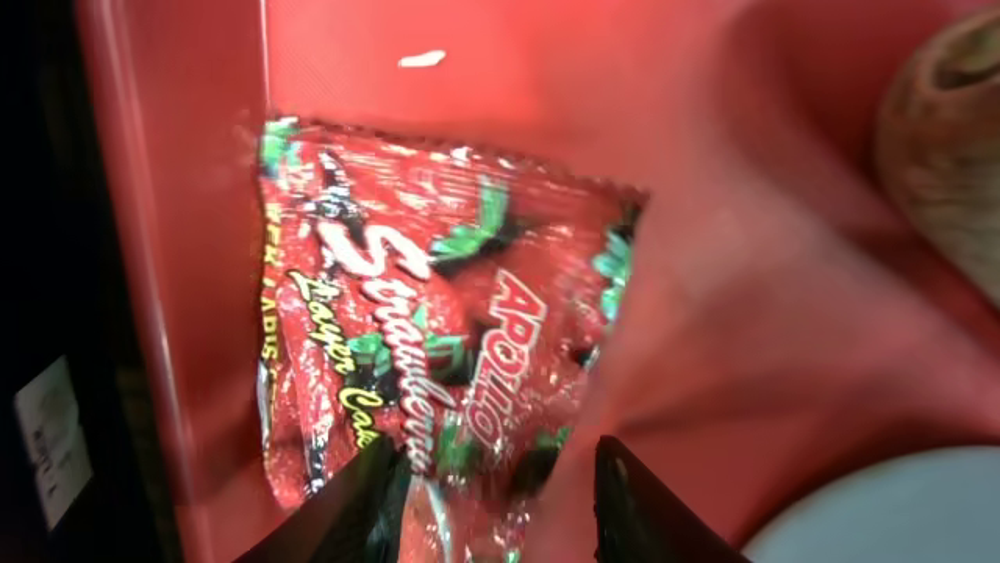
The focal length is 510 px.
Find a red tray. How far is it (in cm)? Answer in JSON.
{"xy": [800, 365], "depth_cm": 10.1}
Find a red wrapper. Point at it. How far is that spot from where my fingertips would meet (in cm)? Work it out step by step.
Where the fingertips would meet: pixel (495, 462), depth ≈ 9.5 cm
Red wrapper: pixel (449, 252), depth ≈ 8.3 cm
Forward = object depth - fingertip depth = 8.3 - 9.5 = -1.2 cm
Right of the fingertips ≈ -0.7 cm
Down from the fingertips ≈ -3.9 cm
Straight-line distance = √(forward² + right² + down²) = √((-1.2)² + (-0.7)² + (-3.9)²) = 4.1 cm
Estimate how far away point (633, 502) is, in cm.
6.9
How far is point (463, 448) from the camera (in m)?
0.098
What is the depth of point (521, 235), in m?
0.082
